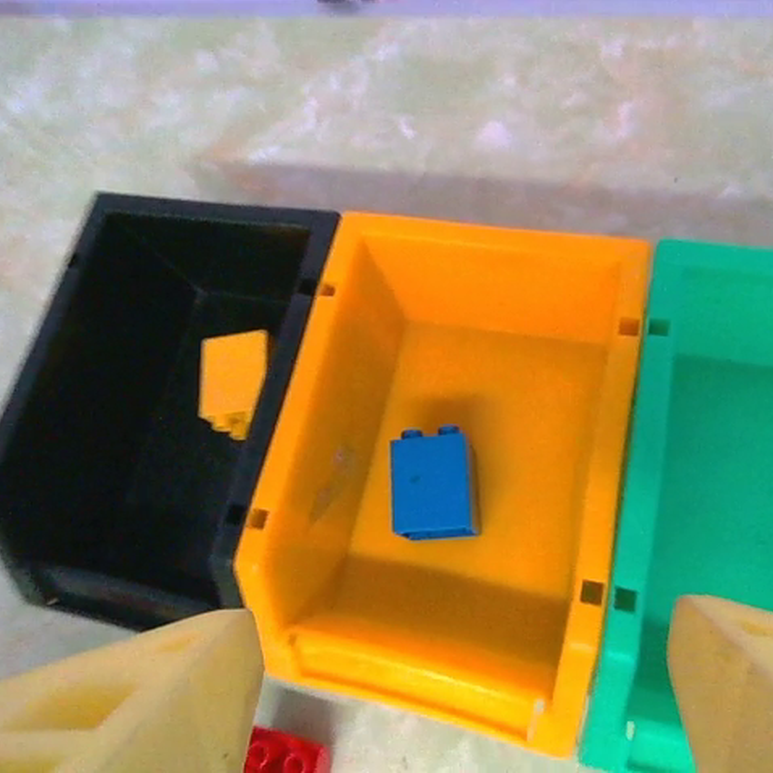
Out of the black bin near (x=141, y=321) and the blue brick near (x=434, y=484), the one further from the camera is the black bin.
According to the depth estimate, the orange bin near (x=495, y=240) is 24 cm from the camera.
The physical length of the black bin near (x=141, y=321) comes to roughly 18 cm.
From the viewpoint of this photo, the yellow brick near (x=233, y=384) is 29 cm away.
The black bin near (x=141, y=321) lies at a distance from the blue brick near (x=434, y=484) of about 17 cm.
